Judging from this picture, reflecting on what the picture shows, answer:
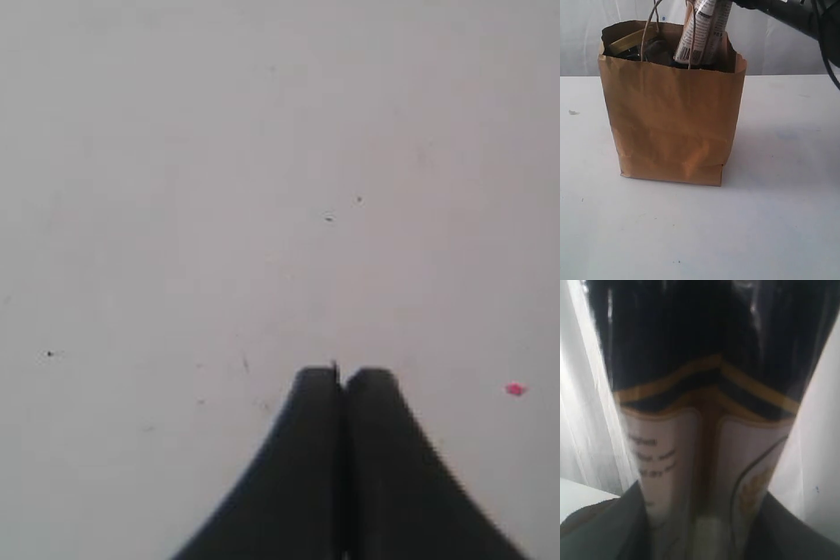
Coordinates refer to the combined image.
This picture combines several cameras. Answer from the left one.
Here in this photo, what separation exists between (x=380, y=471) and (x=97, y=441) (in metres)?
0.165

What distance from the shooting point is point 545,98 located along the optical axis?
0.310 meters

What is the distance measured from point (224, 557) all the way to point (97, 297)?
0.678ft

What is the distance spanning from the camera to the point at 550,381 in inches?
9.33

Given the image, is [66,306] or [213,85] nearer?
[66,306]

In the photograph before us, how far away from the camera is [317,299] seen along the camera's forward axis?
26.5 cm

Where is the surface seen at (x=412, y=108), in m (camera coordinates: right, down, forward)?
(0.048, -0.063, 0.316)

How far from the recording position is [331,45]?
1.131 feet

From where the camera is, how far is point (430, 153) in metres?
0.300

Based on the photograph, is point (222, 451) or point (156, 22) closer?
point (222, 451)

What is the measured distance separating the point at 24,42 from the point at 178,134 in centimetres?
9.6

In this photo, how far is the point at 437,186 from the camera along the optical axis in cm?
29.0

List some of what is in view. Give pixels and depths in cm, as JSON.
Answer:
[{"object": "bench", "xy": [124, 76], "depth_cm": 34.8}]

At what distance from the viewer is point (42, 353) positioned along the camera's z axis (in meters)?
0.265

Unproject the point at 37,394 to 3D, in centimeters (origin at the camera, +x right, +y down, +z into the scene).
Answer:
(-6.7, 3.1, 25.5)

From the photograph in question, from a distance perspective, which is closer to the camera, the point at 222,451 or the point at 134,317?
the point at 222,451

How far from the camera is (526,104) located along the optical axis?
1.018 feet

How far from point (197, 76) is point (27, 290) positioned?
11.3cm
